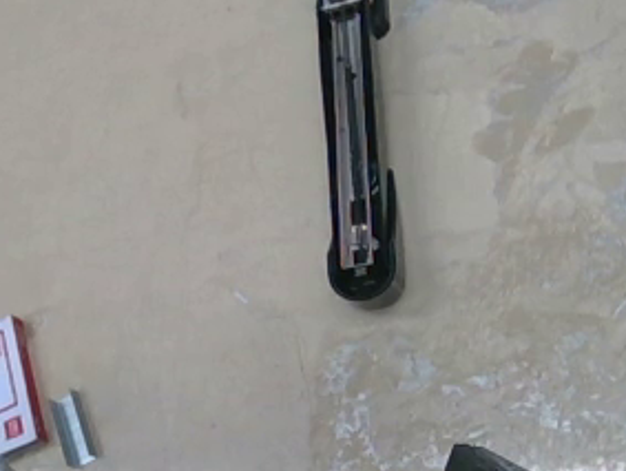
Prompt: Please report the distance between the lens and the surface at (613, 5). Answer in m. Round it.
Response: The camera sees the surface at (613, 5) at a depth of 0.40 metres.

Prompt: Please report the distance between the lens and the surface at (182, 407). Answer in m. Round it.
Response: The camera sees the surface at (182, 407) at a depth of 0.38 metres.

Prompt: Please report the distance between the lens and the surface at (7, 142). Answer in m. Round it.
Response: The camera sees the surface at (7, 142) at a depth of 0.48 metres.

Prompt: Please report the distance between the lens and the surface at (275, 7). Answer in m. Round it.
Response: The camera sees the surface at (275, 7) at a depth of 0.46 metres.

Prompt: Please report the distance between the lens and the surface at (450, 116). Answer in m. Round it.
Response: The camera sees the surface at (450, 116) at a depth of 0.40 metres.

